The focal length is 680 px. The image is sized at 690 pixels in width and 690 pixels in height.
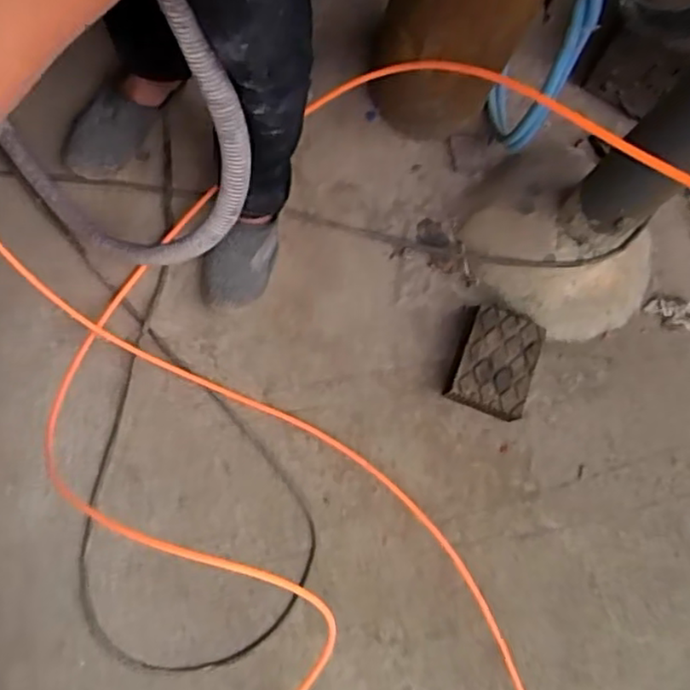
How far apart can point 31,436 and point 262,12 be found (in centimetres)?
82.6

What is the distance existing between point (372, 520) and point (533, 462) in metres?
0.336

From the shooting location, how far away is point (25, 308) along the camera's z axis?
4.070 feet

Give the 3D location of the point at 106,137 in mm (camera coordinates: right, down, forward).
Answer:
(-441, -384, 1255)

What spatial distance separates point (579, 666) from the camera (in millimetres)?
1144

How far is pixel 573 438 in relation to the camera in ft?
4.263

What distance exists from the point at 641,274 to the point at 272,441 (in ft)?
2.765

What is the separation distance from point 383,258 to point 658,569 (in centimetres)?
76.2

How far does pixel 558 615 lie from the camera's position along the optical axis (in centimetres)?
117.8

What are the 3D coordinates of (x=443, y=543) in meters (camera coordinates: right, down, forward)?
(0.169, 0.342, 1.167)

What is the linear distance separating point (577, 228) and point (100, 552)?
101.7cm

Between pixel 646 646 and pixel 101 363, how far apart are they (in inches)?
41.98

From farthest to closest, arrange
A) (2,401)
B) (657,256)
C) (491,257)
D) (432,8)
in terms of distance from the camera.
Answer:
(657,256) → (491,257) → (2,401) → (432,8)

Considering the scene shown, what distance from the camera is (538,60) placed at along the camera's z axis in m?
1.518

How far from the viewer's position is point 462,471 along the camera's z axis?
1.248m

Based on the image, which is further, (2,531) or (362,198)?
(362,198)

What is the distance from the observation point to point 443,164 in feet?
4.747

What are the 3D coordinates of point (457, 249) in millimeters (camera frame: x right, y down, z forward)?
(229, -196, 1386)

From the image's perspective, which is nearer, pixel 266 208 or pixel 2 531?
pixel 2 531

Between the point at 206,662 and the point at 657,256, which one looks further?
the point at 657,256

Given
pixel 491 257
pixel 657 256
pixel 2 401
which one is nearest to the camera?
pixel 2 401

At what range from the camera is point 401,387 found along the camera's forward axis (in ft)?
4.159

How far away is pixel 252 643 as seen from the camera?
111.4 cm
